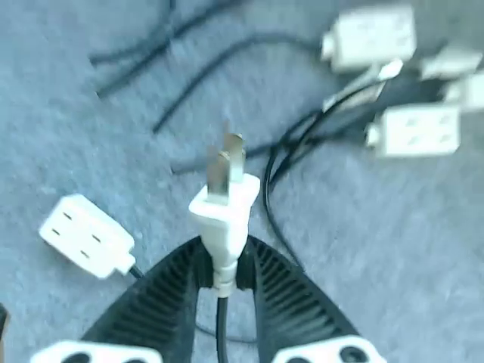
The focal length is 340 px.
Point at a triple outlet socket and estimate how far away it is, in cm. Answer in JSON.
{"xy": [85, 237], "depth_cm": 20.7}
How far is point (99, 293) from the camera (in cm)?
22.6
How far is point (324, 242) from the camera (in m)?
0.24
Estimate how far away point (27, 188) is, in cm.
22.0
